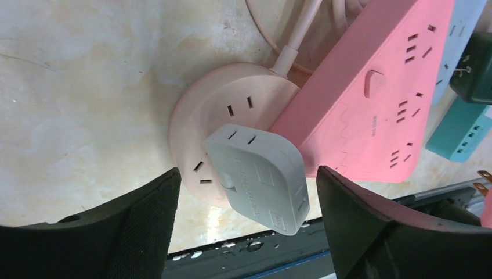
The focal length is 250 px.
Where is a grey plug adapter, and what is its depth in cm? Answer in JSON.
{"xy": [257, 159], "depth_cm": 11.7}
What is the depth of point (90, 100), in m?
0.14
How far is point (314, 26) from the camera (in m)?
0.18
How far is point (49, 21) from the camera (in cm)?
11.7
